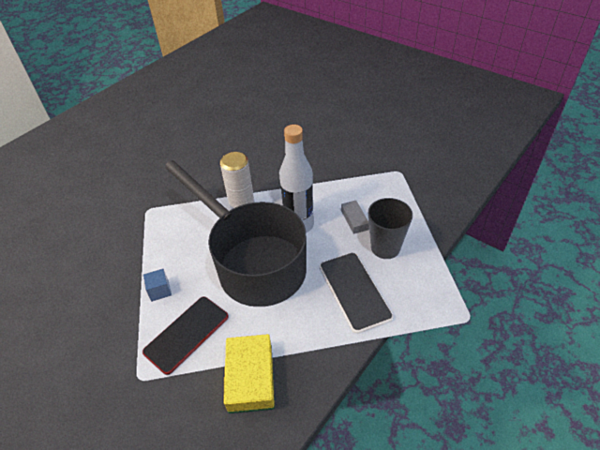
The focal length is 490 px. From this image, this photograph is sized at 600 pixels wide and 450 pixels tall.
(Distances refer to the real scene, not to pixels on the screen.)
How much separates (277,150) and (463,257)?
887mm

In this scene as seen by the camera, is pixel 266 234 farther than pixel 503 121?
No

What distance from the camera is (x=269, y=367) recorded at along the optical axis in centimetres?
74.1

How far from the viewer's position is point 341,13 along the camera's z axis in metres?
1.537

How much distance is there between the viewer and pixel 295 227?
900 mm

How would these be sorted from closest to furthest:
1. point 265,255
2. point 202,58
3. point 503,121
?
point 265,255 < point 503,121 < point 202,58

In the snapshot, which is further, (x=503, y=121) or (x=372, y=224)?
(x=503, y=121)

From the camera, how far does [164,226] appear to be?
100.1 centimetres

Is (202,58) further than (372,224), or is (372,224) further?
(202,58)

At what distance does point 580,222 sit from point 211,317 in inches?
60.29

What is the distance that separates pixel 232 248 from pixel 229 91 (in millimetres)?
566

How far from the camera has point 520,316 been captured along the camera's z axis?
60.80 inches

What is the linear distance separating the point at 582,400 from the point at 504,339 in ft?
0.820

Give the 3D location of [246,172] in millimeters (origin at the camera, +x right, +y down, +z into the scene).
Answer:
(-103, -99, 931)

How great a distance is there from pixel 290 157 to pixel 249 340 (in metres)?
0.315

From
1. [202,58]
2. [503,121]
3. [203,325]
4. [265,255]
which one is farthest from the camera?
[202,58]

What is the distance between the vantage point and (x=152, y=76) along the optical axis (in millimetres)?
1403

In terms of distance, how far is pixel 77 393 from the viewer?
76.7 centimetres

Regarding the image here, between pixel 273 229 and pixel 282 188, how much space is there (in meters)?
0.091

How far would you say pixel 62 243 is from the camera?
98.3cm

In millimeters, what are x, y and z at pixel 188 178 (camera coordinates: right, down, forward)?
(-210, -88, 924)

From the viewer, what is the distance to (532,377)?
4.621ft

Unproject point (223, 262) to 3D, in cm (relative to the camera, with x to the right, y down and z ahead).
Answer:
(-14.5, 7.2, 92.5)
